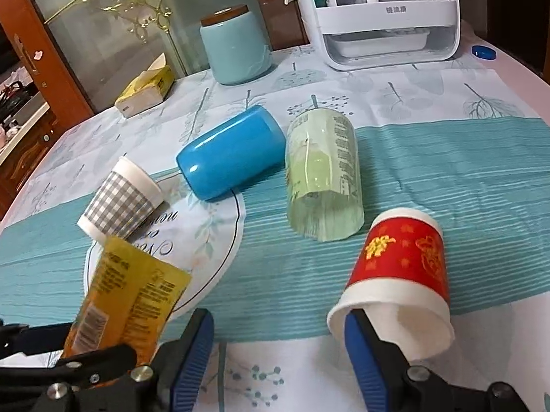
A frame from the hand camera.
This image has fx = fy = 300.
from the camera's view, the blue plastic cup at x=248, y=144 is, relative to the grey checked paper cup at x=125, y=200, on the right.
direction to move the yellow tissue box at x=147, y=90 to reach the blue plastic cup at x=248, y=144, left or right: right
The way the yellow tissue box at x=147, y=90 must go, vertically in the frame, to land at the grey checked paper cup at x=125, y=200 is down.
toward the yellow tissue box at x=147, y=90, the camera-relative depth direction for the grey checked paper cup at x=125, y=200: farther
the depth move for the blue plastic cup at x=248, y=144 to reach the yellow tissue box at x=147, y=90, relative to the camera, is farther
